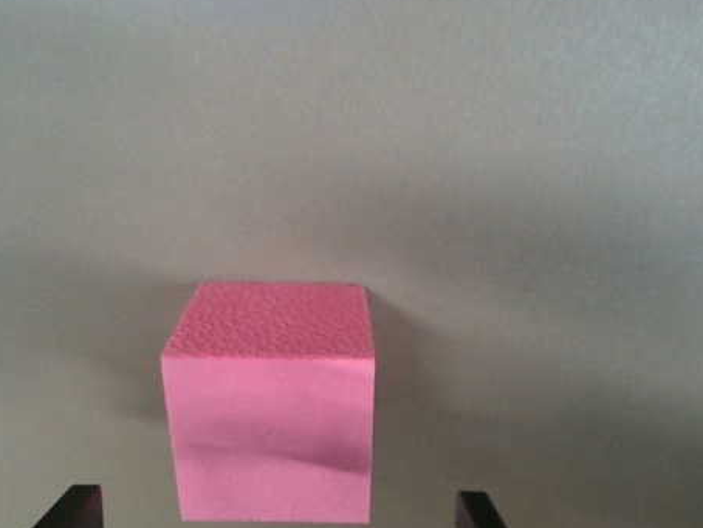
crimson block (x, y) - <270, 403>
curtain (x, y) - No curtain in view.
